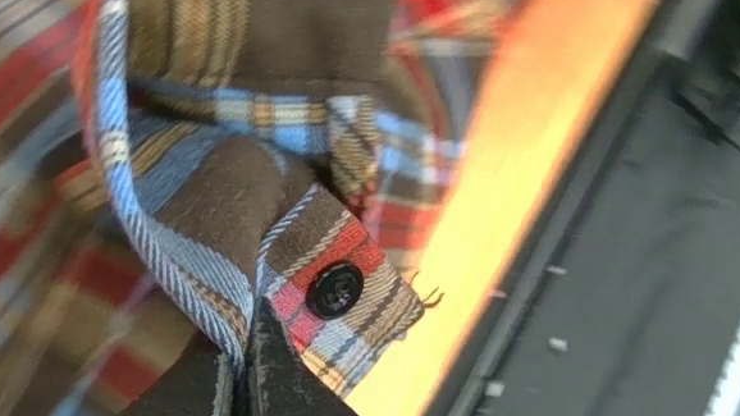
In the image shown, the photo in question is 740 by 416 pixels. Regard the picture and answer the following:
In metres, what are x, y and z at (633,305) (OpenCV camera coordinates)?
(0.135, 0.051, 0.459)

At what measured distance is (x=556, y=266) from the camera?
0.446 m

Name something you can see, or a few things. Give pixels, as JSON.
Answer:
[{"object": "dark button", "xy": [334, 289]}, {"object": "cuff", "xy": [261, 28]}]

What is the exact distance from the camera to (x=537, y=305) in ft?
1.428

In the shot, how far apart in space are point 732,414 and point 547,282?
130mm

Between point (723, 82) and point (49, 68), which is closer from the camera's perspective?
point (49, 68)

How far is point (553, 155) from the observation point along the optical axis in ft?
1.507

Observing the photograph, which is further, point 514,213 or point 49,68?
point 514,213

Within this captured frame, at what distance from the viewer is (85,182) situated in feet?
1.060

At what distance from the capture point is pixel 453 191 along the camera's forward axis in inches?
16.73

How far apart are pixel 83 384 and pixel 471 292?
19.5 cm

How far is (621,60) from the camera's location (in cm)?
49.5

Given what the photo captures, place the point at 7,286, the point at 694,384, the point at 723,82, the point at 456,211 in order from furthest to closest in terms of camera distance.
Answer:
the point at 723,82, the point at 694,384, the point at 456,211, the point at 7,286

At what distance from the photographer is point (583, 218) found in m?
0.459

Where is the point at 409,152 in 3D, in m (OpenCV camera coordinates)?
(0.017, -0.026, 0.403)

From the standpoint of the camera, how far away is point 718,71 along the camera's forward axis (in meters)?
0.519

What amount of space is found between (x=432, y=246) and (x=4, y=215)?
20.2 cm

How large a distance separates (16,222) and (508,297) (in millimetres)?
242
